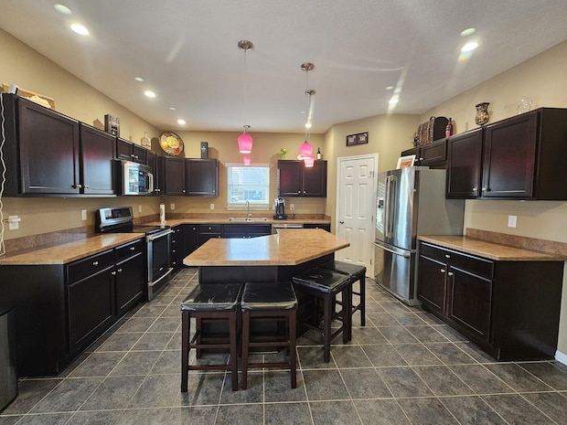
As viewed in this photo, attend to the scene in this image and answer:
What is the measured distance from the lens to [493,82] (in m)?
2.90

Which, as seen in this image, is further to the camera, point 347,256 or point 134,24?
point 347,256

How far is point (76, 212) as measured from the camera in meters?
2.89

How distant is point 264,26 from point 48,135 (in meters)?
2.04

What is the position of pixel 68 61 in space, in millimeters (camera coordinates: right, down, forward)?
(-2221, -1555, 2579)

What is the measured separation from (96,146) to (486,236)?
4.51m

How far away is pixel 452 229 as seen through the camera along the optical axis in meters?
3.33

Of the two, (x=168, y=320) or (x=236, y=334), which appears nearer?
(x=236, y=334)

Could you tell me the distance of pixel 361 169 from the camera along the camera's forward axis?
4495 mm

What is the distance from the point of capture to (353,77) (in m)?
2.90

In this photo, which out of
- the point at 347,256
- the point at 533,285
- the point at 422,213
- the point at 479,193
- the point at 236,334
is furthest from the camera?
the point at 347,256

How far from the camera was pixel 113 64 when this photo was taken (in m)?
2.64

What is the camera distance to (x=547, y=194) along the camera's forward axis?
85.8 inches

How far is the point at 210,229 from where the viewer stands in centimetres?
489

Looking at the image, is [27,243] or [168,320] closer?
[27,243]

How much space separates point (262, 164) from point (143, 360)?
414 centimetres

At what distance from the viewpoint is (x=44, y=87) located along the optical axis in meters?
2.48

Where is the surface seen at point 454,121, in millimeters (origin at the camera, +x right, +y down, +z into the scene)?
(2347, -1260, 3509)

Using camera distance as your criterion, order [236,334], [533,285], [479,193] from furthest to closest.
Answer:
1. [479,193]
2. [533,285]
3. [236,334]

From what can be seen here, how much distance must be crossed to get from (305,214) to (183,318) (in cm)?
406

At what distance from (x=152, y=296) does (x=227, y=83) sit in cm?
296

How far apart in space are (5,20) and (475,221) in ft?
16.3

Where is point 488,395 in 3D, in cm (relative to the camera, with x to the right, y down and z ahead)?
(148, 132, 185)
